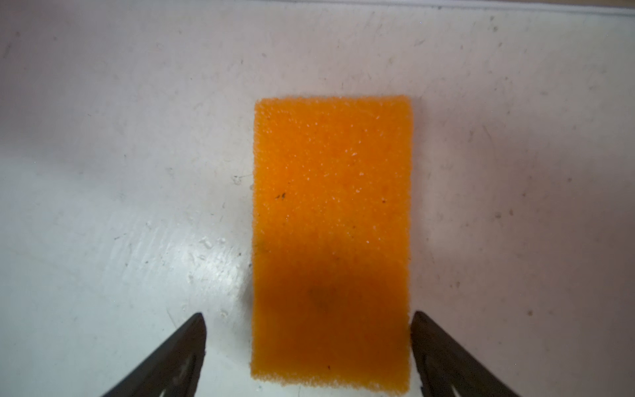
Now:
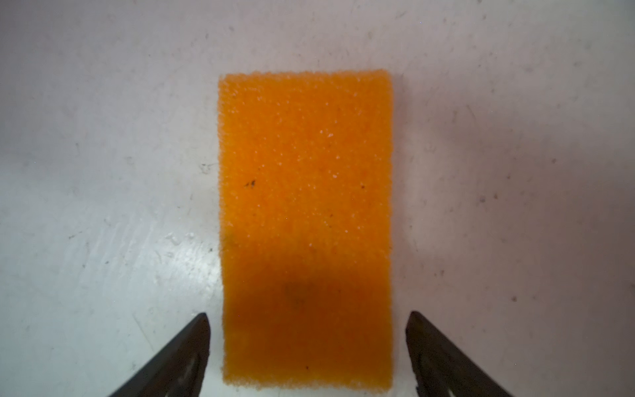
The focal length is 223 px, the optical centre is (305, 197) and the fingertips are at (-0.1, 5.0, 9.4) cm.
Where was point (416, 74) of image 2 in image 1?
[434, 96]
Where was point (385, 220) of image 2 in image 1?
[404, 232]
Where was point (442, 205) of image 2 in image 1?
[458, 220]
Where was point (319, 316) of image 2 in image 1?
[340, 319]
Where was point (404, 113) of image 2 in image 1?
[422, 132]
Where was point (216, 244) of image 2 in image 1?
[245, 249]
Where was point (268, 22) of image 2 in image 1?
[297, 49]
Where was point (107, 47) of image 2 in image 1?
[154, 71]
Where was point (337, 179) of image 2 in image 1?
[359, 193]
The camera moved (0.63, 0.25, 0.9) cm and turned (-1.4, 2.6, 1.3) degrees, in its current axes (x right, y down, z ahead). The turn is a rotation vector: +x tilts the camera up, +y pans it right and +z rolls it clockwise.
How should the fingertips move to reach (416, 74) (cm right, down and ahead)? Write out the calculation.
Same point in image 1: (434, 96)
Lens distortion: small
With the camera's turn undone = (434, 96) rotated by (1.4, -2.6, -1.3) degrees = (420, 89)
Parallax in y = 89 − 74 = 15 px
Pixels from centre = 89 − 197 = -108 px
Depth = (focal length × move down − pixels from centre × move ahead) / parallax = (223 × 0.25 − (-108) × 0.9) / 15 = (55.75 − (-97.2)) / 15 = 152.95 / 15 = 10.2 cm
Right of the camera ≈ 5.1 cm
Down from the camera ≈ -5.3 cm
From the fingertips = (right, down, depth) − fingertips = (5.1, -5.3, 10.2) − (-0.1, 5.0, 9.4) = (5.2, -10.3, 0.8) cm
If I closed now, would that point be between the fingertips? no
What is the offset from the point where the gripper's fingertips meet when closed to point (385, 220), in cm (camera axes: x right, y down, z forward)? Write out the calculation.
Same point in image 1: (404, 232)
Lens distortion: small
With the camera's turn undone = (404, 232) rotated by (1.4, -2.6, -1.3) degrees = (392, 224)
Parallax in x = 392 − 385 = 7 px, too small to triangulate
Depth by eye ≈ 10.2 cm
Right of the camera = (x − centre x) × depth / focal length = (385 − 305) × 10.2 / 223 = 3.7 cm
Down from the camera = (y − centre y) × depth / focal length = (220 − 197) × 10.2 / 223 = 1.1 cm
From the fingertips = (right, down, depth) − fingertips = (3.7, 1.1, 10.2) − (-0.1, 5.0, 9.4) = (3.8, -3.9, 0.8) cm
If I closed now, would that point be between the fingertips? no
